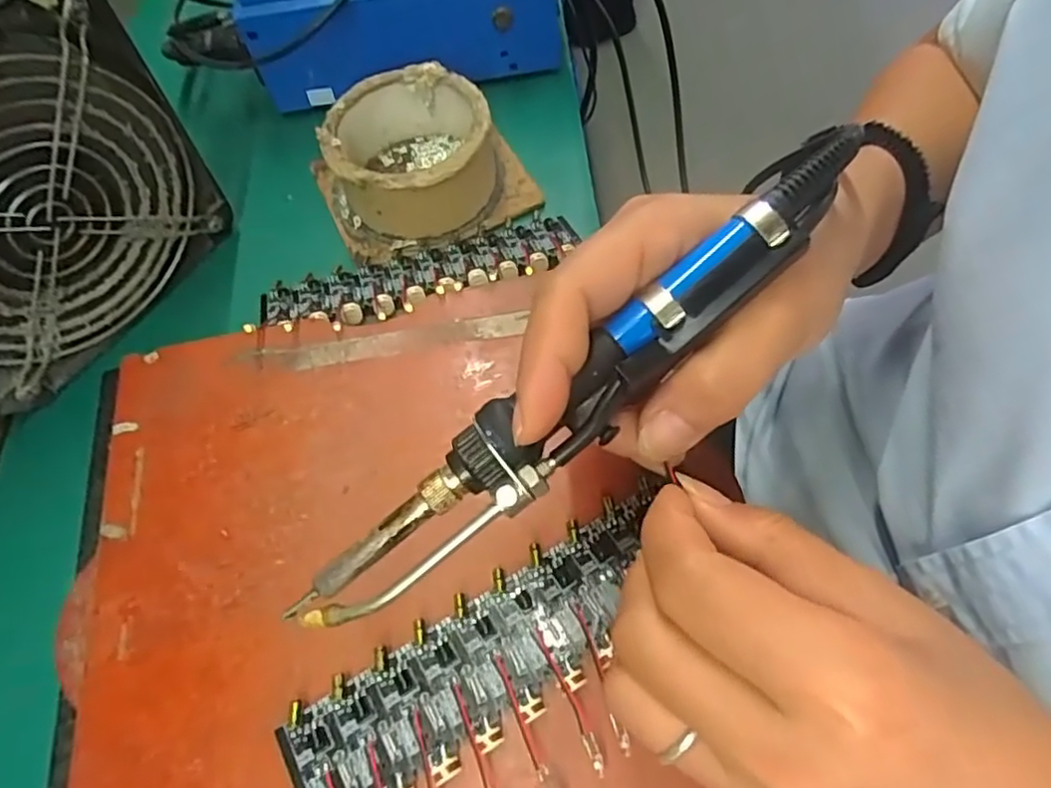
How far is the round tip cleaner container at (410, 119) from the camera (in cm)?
35.6
